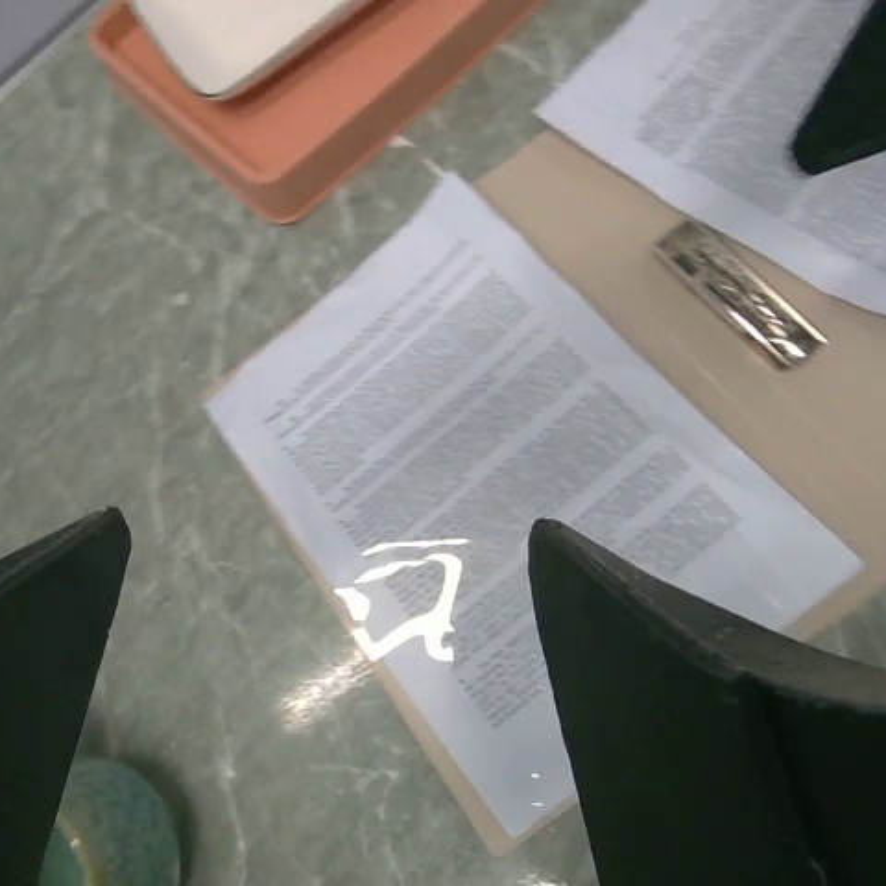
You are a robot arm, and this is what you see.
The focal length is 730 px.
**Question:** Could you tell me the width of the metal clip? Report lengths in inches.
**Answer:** The metal clip is roughly 1.2 inches across.

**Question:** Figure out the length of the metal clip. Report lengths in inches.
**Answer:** At its longest, the metal clip measures roughly 3.9 inches.

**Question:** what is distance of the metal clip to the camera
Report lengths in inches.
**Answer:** Measured from the camera, the metal clip is 15.6 inches away.

